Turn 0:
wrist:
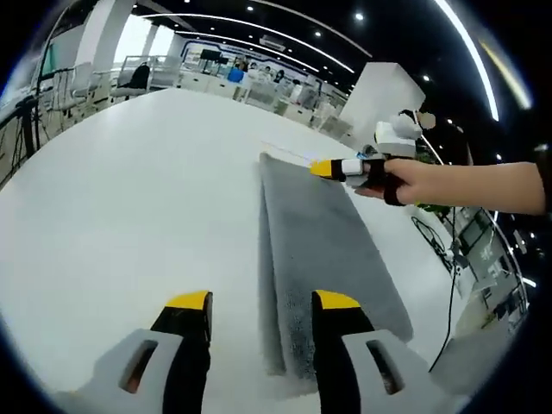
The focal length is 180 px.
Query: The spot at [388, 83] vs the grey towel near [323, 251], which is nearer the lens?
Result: the grey towel near [323, 251]
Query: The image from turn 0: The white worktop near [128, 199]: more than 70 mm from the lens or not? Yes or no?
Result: yes
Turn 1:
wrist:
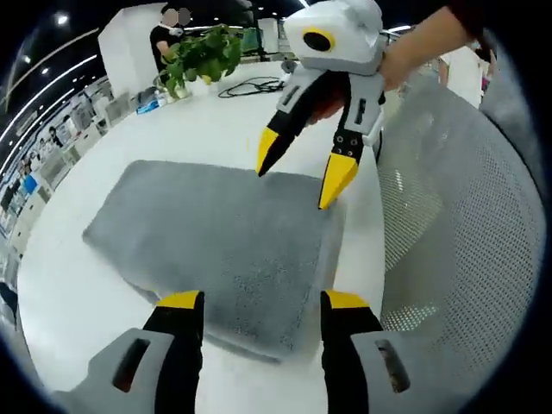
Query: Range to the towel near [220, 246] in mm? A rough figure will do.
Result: approx. 158 mm
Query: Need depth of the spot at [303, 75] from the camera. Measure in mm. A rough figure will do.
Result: approx. 144 mm
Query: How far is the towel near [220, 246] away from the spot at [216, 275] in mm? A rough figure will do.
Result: approx. 28 mm
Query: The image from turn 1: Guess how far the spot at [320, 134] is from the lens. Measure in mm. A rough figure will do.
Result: approx. 307 mm
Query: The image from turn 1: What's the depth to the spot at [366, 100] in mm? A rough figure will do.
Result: approx. 114 mm
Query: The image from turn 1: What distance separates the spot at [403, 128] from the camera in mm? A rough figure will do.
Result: approx. 208 mm
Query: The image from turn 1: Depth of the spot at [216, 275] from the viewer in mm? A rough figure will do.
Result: approx. 141 mm
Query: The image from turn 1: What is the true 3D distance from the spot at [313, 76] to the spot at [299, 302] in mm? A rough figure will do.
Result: approx. 200 mm
